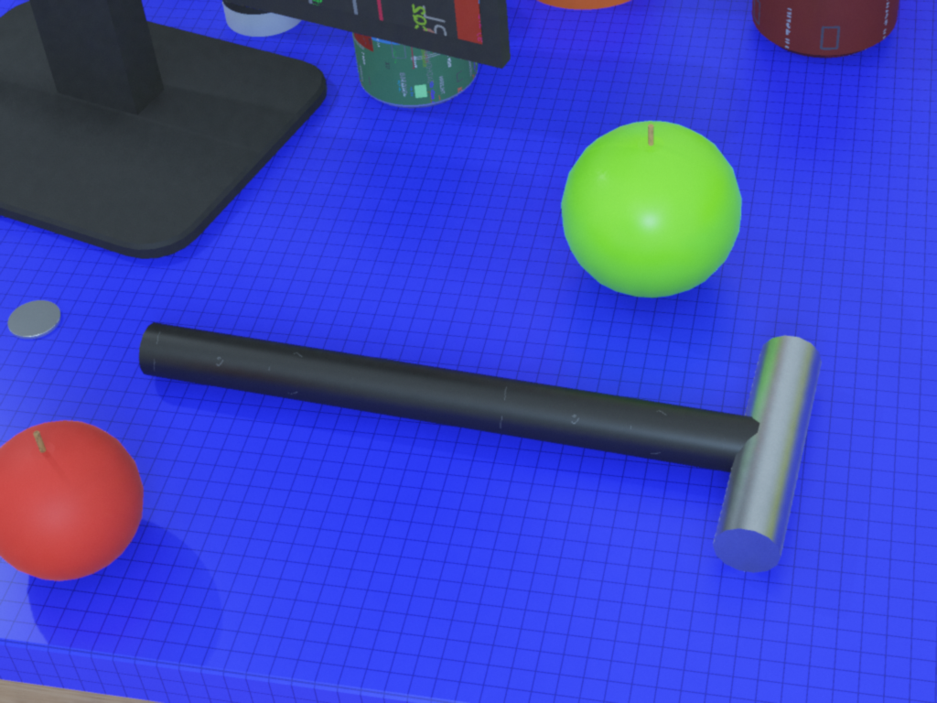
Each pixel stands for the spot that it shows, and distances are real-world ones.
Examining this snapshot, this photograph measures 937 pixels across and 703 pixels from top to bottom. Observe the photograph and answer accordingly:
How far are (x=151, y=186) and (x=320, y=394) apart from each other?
0.189 meters

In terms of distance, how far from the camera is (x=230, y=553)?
701 mm

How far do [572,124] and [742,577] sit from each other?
1.009 feet

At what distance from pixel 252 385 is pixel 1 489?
130 millimetres

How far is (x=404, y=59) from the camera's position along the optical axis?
884 mm

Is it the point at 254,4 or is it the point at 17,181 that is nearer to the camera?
the point at 254,4

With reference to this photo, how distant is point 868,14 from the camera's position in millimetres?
891

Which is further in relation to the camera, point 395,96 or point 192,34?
point 192,34

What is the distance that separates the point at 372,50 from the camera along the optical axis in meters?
0.888

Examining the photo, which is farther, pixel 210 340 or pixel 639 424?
pixel 210 340

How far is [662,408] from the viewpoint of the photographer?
0.705m

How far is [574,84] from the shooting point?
0.915m

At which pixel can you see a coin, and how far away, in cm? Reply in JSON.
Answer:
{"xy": [34, 319], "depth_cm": 81.1}

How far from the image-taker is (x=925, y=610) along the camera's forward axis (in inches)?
25.71

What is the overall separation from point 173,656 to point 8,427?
0.159 metres

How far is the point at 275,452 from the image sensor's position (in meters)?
0.739

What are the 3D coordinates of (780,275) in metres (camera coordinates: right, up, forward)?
(0.148, 0.036, 0.795)

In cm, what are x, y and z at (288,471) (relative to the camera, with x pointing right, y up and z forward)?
(-7.8, -5.2, 73.1)
